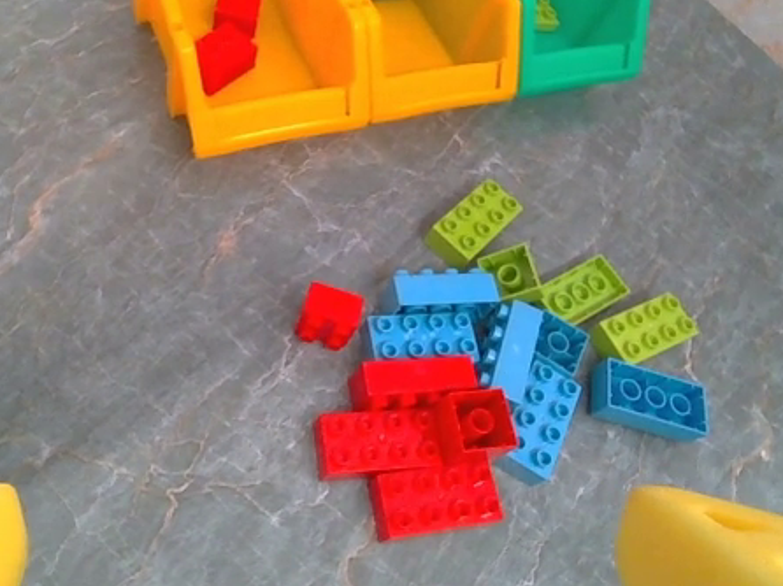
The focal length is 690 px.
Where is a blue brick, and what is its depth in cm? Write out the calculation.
Location: (632, 395)
Edge pixels: (593, 385), (706, 416)
Size in the image = √((706 − 593)² + (416 − 385)²) = 117 px
Physical size ≈ 7.0 cm
Depth = focal length × physical size / size in the image = 690 × 7.0 / 117 = 41.3 cm
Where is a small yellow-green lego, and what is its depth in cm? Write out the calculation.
Location: (657, 325)
Edge pixels: (631, 307), (654, 353)
Size in the image = √((654 − 631)² + (353 − 307)²) = 51 px
Physical size ≈ 3.1 cm
Depth = focal length × physical size / size in the image = 690 × 3.1 / 51 = 41.9 cm
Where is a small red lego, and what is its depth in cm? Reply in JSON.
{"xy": [239, 4], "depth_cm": 49.4}
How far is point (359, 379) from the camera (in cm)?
37.6
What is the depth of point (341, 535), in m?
0.354
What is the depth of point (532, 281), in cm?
41.7
